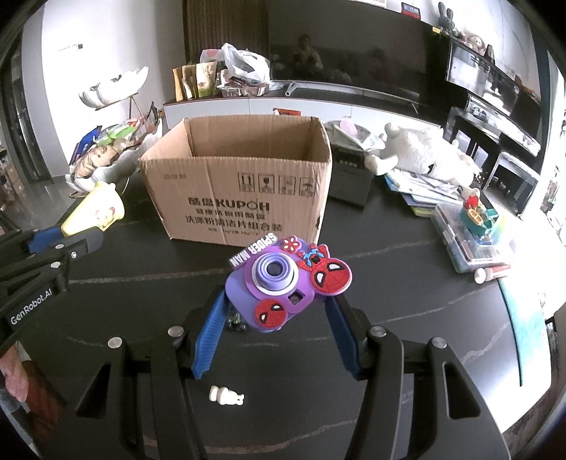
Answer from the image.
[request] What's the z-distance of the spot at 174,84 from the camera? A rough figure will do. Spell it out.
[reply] One hundred sixteen centimetres
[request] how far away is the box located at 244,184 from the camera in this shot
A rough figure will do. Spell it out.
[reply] Twenty-three centimetres
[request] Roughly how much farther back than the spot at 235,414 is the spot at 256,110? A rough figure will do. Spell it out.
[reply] One hundred seven centimetres
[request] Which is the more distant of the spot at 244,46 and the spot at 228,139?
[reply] The spot at 244,46
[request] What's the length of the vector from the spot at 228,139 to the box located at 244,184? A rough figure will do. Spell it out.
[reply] Fifteen centimetres
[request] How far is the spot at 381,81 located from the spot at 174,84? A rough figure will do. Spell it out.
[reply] One hundred forty-eight centimetres
